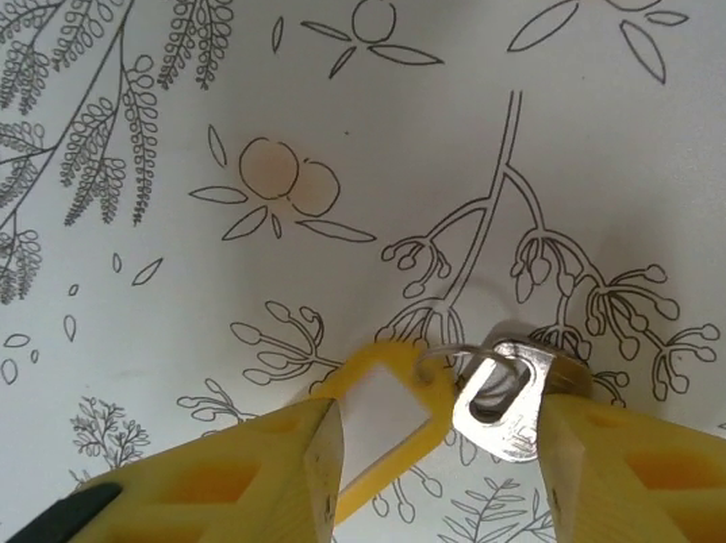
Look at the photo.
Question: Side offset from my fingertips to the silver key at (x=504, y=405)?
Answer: Right by 0.011 metres

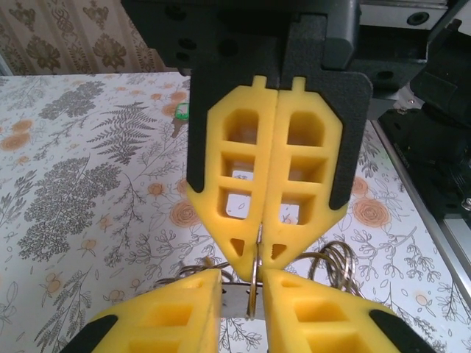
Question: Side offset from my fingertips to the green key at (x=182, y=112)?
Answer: Left by 0.093 metres

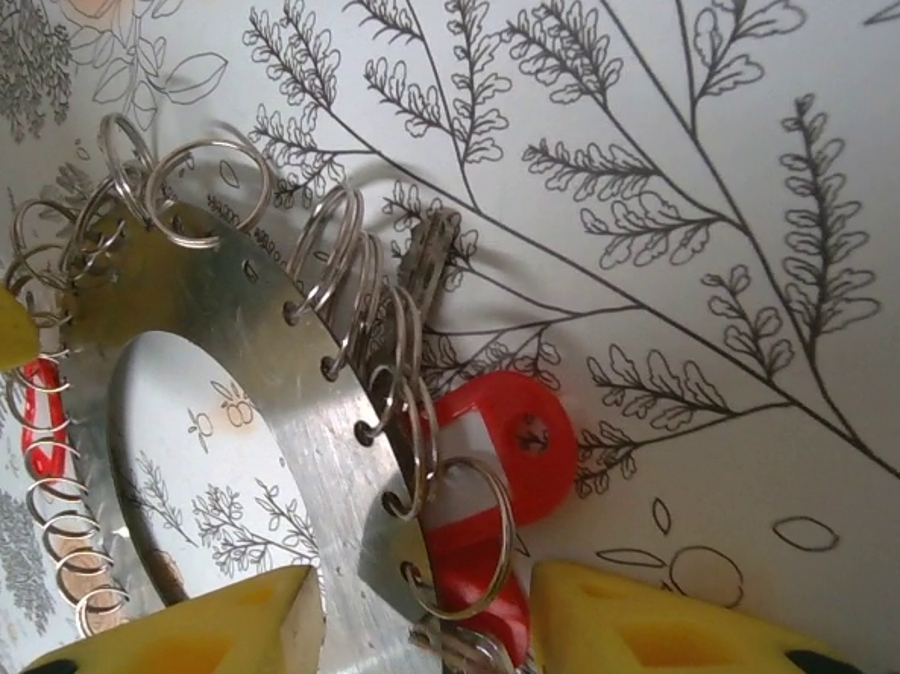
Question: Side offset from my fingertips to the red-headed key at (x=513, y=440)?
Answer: Right by 0.012 metres

